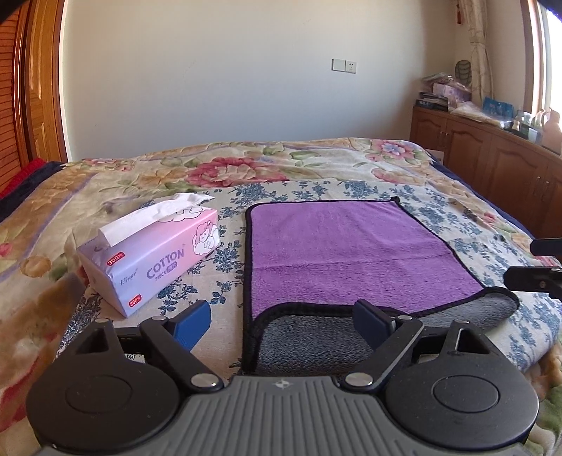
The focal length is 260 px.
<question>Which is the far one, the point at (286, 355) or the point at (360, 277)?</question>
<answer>point at (360, 277)</answer>
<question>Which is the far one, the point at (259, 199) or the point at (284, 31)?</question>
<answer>point at (284, 31)</answer>
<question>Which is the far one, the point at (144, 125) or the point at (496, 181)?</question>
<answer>point at (144, 125)</answer>
